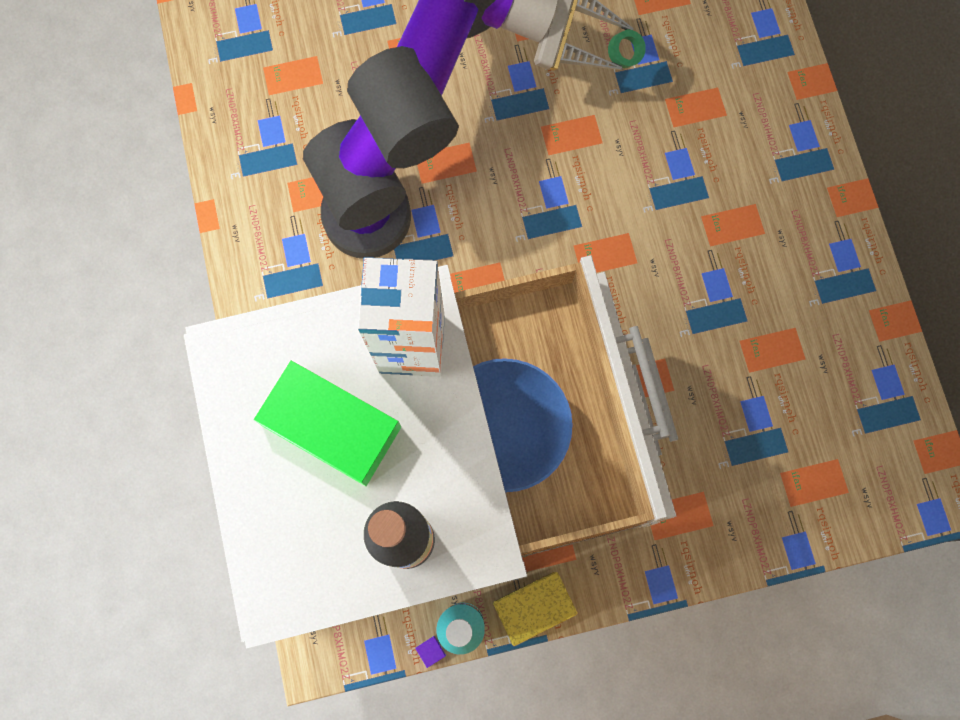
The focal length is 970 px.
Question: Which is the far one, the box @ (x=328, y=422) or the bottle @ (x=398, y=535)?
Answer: box

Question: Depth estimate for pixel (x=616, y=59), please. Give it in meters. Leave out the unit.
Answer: 1.39

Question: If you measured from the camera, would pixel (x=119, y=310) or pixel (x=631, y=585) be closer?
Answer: pixel (x=631, y=585)

